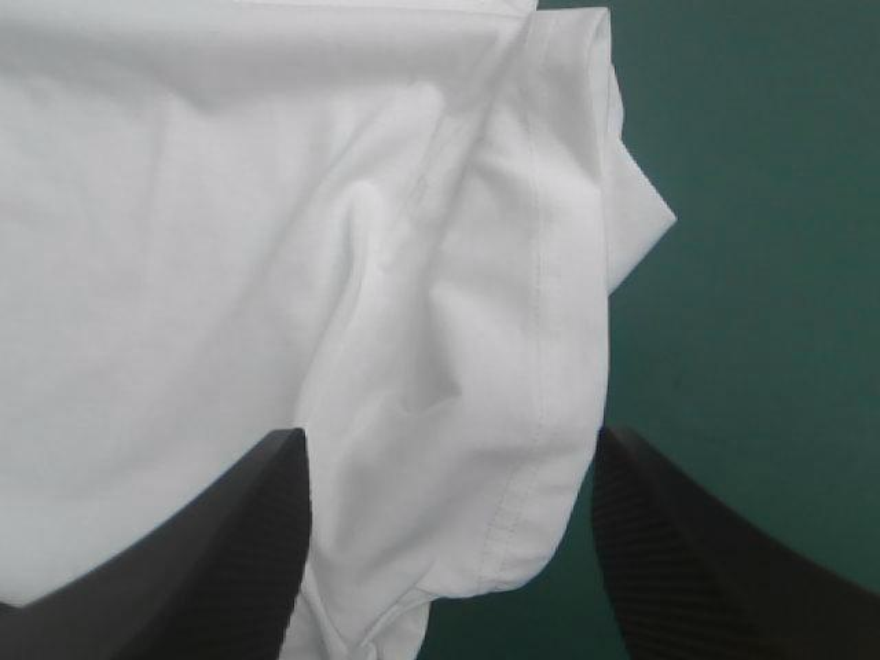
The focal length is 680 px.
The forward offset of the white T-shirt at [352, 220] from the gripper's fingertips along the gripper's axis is 12.4 centimetres.
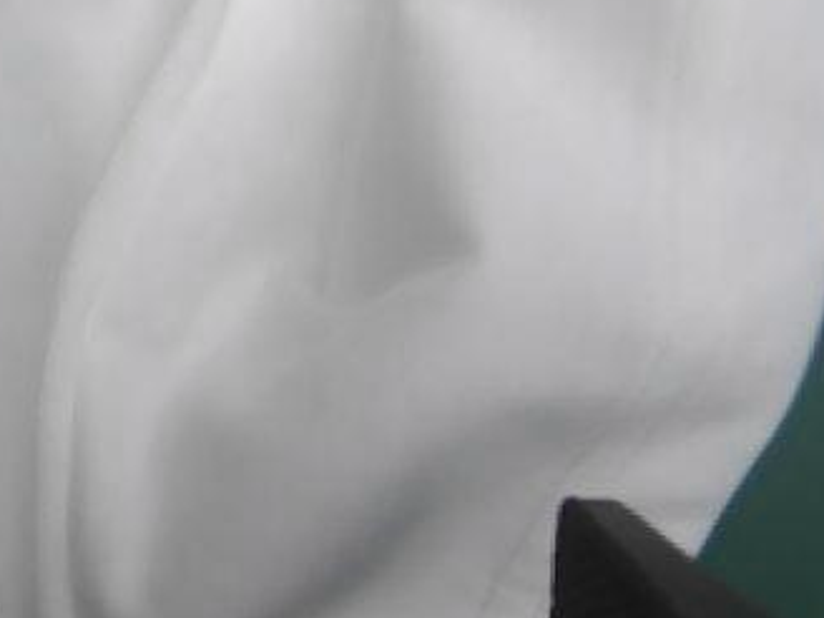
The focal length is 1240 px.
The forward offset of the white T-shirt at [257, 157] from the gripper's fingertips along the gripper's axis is 7.3 centimetres.
